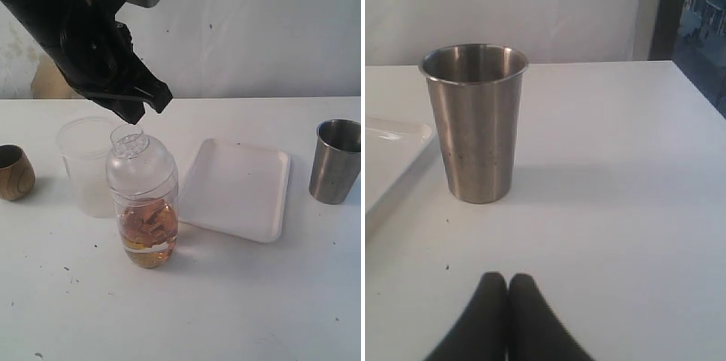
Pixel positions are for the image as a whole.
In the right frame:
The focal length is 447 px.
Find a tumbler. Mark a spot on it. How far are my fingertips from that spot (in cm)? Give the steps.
Where the fingertips would meet: at (507, 325), depth ≈ 12.0 cm
Tumbler: at (475, 124), depth ≈ 35.1 cm
Ahead = object depth - fingertip depth = 35.1 - 12.0 = 23.1 cm
Right of the fingertips ≈ -2.2 cm
Down from the fingertips ≈ -9.3 cm
Straight-line distance = √(ahead² + right² + down²) = √(23.1² + (-2.2)² + (-9.3)²) = 25.0 cm
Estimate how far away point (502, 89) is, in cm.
33.8
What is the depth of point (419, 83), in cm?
66.4
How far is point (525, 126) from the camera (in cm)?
54.7
